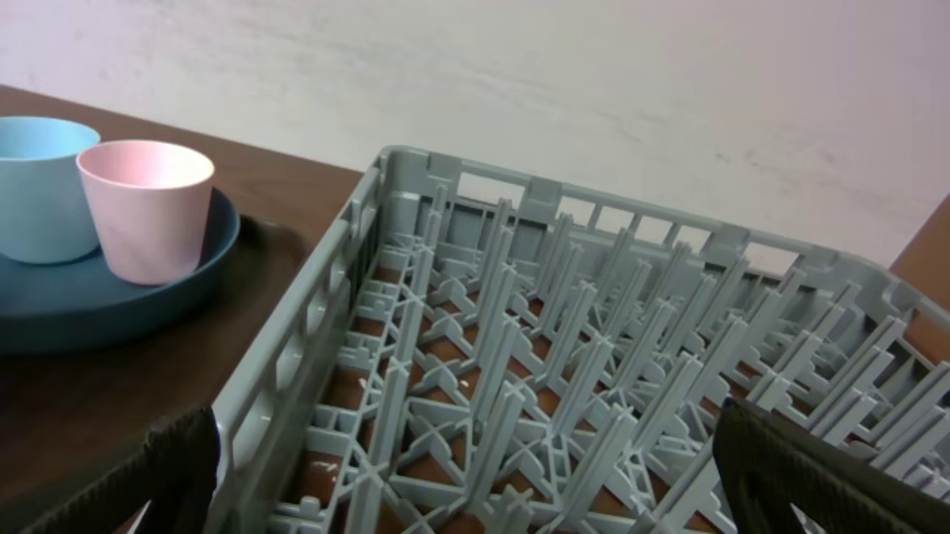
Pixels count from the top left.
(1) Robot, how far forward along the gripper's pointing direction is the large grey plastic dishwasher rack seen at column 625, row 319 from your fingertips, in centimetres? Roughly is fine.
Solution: 27 cm
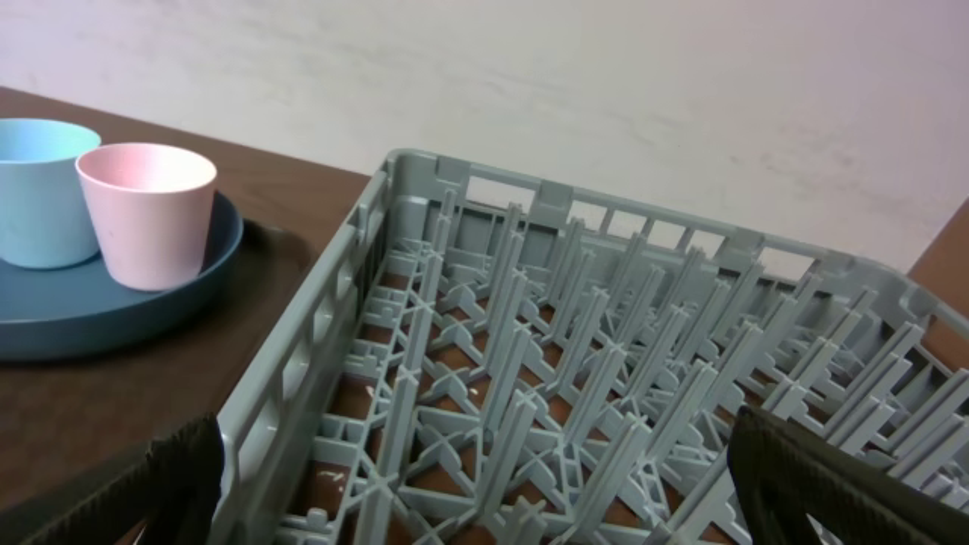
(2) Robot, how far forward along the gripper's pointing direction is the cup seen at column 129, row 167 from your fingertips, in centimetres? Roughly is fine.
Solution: 26 cm
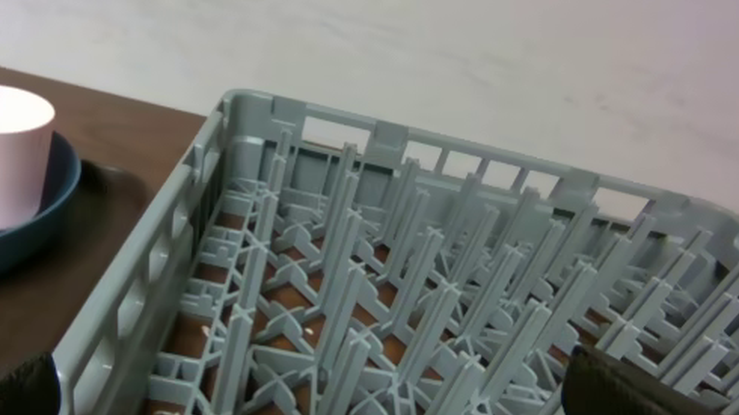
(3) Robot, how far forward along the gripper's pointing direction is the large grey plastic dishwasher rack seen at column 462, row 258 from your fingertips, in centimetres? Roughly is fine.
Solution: 28 cm
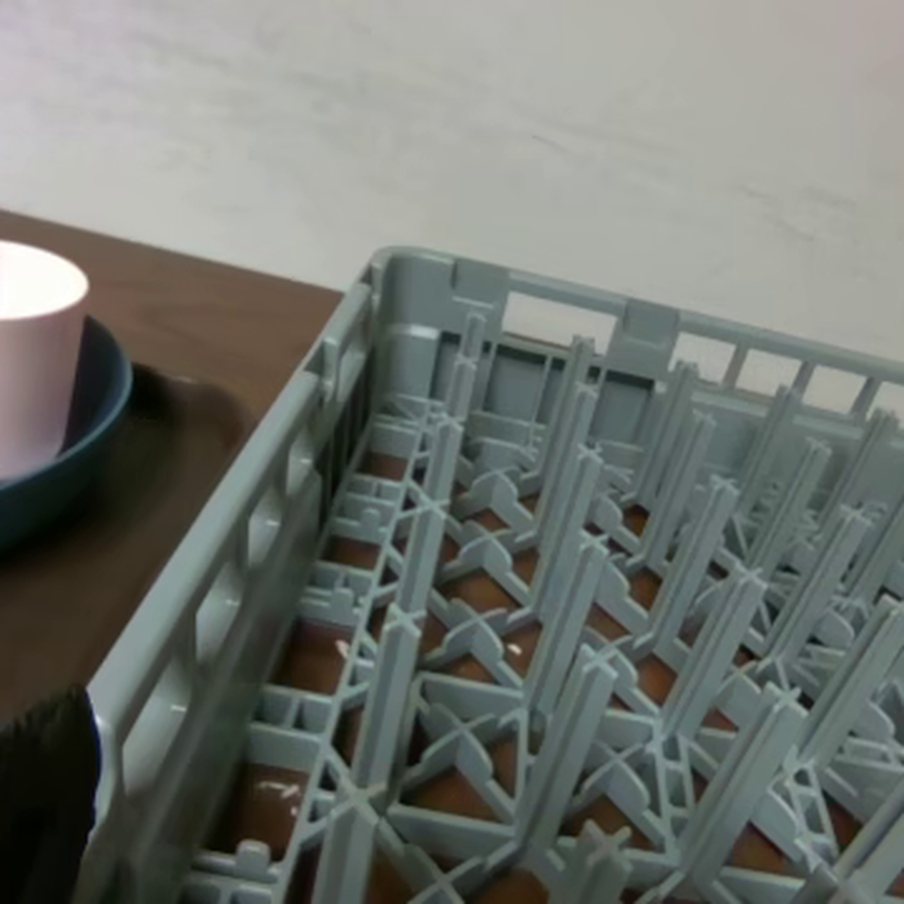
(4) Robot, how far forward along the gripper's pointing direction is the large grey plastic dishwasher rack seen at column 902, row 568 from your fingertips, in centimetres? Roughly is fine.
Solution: 28 cm
